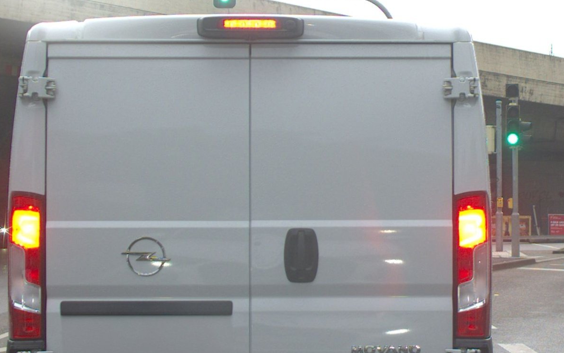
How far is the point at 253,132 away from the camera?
22.0 ft

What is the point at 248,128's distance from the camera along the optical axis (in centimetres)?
673

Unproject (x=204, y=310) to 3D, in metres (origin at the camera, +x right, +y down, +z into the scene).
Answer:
(-0.32, 0.54, 6.68)

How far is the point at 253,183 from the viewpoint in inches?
263

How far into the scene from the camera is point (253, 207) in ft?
21.9

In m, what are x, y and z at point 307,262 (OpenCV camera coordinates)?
(0.10, 0.35, 6.66)

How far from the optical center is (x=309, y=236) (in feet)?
21.9

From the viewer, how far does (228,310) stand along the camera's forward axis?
6.71 m

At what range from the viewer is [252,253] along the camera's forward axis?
6.68 meters

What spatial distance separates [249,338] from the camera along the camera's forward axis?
22.0 feet

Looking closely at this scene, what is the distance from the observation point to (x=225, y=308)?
6.71 m

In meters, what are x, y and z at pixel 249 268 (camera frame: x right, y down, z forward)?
(-0.14, 0.38, 6.71)
